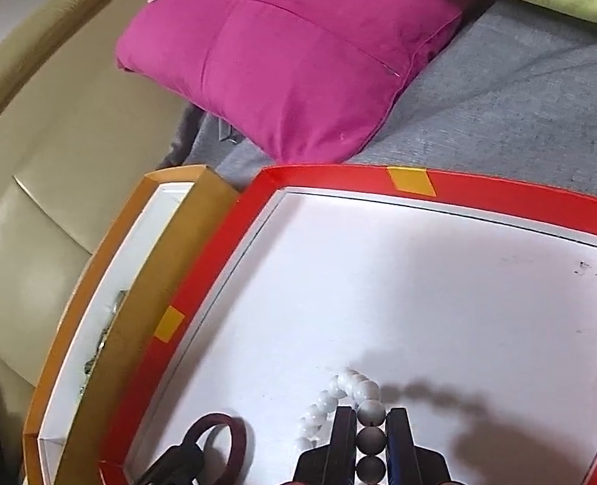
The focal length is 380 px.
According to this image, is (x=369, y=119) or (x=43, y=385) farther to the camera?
(x=43, y=385)

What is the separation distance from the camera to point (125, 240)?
1.319 ft

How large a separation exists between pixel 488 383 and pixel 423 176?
0.10 meters

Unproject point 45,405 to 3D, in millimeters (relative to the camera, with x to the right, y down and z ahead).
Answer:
(-319, 172, 361)

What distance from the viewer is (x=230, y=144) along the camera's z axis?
0.43 meters

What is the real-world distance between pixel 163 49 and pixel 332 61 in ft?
0.66

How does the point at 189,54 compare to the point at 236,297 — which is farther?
the point at 189,54

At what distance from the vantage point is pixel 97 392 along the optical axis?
0.795ft

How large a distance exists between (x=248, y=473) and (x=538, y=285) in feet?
0.54

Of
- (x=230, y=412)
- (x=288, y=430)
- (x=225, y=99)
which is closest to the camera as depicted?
(x=288, y=430)

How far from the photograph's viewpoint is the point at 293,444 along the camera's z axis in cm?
16.1

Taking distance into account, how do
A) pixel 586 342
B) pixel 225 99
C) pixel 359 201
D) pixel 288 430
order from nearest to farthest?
pixel 586 342 < pixel 288 430 < pixel 359 201 < pixel 225 99

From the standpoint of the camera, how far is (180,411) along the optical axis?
235 mm

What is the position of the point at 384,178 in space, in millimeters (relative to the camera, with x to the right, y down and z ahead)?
(45, -35, 200)

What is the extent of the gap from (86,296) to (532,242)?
434mm

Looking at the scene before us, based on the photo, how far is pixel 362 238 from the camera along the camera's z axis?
21.4cm

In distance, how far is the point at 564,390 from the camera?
103mm

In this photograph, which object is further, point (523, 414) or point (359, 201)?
point (359, 201)

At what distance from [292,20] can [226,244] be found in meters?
0.20

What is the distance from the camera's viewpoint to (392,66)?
295mm

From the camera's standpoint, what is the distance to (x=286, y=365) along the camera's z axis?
19.5cm

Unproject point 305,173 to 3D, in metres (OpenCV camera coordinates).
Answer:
(0.004, -0.047, 0.257)

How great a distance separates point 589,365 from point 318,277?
15.0 cm
